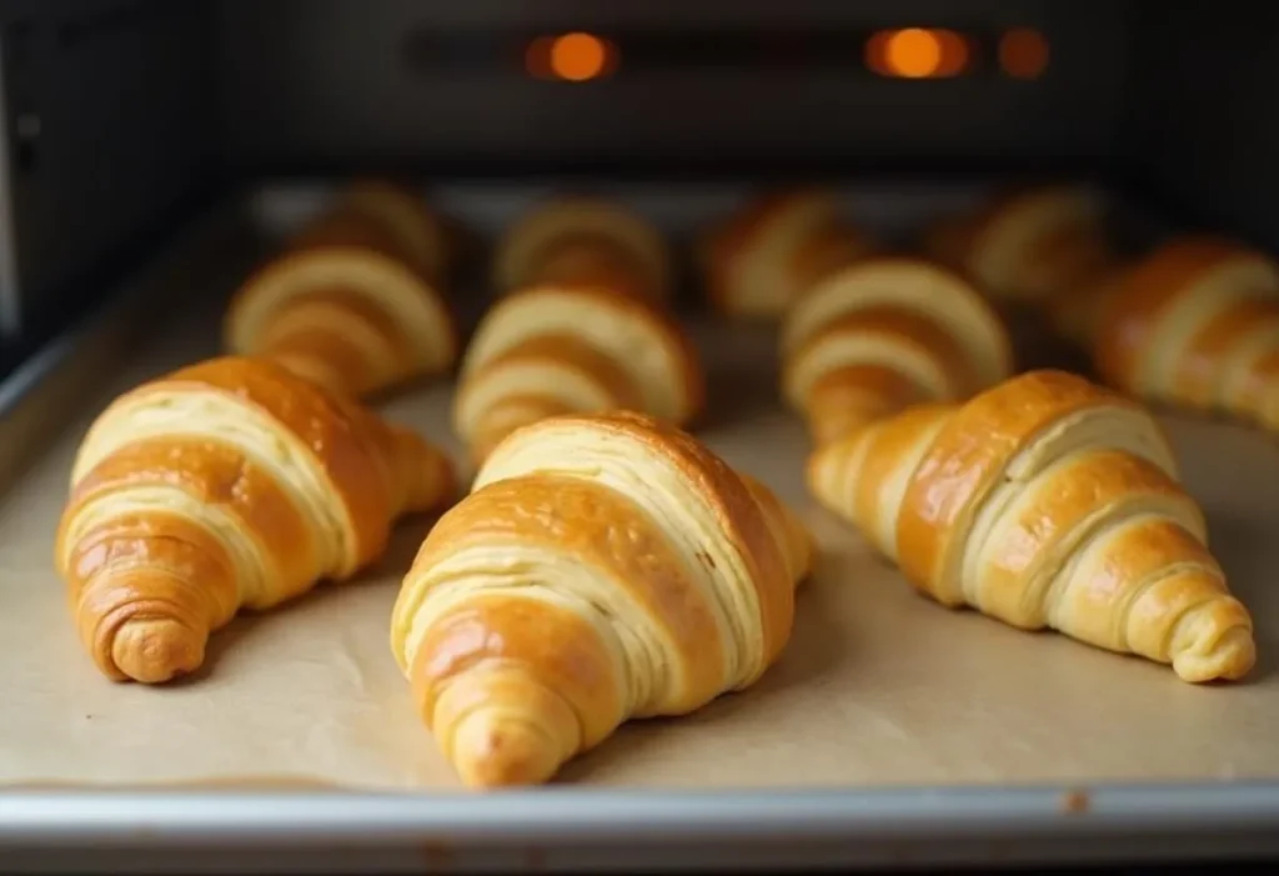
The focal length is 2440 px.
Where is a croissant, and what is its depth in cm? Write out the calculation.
Location: (1047, 521)
Edge pixels: (839, 440), (1249, 620)
Apparent span = √((1249 - 839)² + (620 - 440)²) = 448 px
True span ≈ 12.5 cm
Distance from the camera = focal length · true span / apparent span = 2440 · 12.5 / 448 = 68.1 cm
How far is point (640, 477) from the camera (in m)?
0.647
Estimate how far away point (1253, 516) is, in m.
0.754
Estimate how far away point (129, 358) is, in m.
0.858
